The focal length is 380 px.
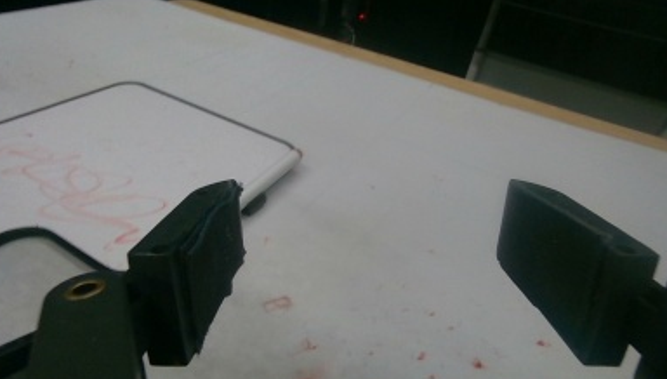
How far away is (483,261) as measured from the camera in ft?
0.76

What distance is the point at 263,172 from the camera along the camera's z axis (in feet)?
0.90

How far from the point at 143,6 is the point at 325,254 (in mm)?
537

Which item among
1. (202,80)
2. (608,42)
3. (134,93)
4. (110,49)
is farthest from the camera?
(608,42)

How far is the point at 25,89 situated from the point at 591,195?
1.614 feet

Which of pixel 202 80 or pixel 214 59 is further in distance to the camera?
pixel 214 59

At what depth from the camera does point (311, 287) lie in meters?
0.20

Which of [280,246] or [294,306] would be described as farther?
[280,246]

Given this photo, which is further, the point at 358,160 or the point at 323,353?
the point at 358,160

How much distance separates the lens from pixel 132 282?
6.7 centimetres

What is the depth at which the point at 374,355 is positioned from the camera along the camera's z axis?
6.95 inches

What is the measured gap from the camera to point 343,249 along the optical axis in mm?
228

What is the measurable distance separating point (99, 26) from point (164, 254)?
1.756 ft

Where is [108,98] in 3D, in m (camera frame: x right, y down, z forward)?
(-0.198, -0.080, 0.336)

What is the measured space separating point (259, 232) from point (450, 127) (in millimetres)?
225

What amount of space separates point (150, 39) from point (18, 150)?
25.1 centimetres

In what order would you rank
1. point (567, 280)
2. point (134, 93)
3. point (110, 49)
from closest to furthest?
1. point (567, 280)
2. point (134, 93)
3. point (110, 49)

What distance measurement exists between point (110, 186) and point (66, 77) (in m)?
0.19

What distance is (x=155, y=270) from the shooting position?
2.61 inches

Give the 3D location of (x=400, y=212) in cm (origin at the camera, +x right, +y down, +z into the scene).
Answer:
(4.6, 1.6, 25.9)

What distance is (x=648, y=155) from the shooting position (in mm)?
360

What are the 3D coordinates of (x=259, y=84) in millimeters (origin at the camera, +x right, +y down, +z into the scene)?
(-77, -110, 398)

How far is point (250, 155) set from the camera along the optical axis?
0.29 meters
